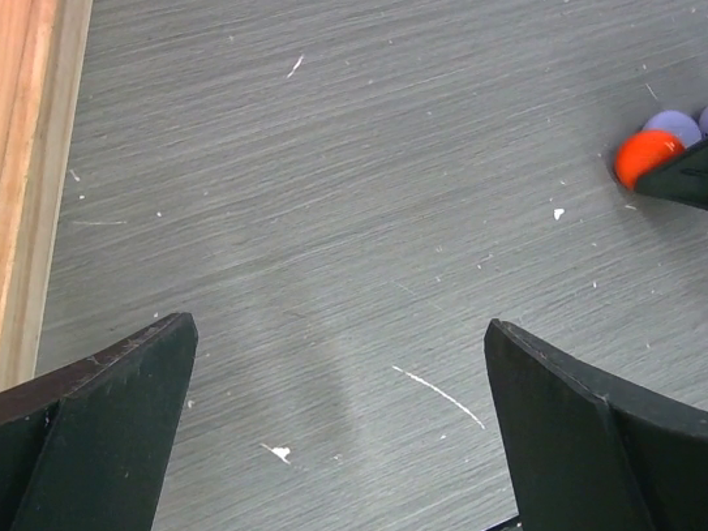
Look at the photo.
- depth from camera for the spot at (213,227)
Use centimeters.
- Roughly 37 cm.
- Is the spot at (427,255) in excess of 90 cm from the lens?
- No.
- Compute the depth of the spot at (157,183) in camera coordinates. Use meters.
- It's 0.37 m away.
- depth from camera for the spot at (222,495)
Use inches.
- 13 in or so.
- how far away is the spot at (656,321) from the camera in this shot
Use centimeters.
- 40 cm.
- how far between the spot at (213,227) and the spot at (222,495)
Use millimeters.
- I get 183 mm.
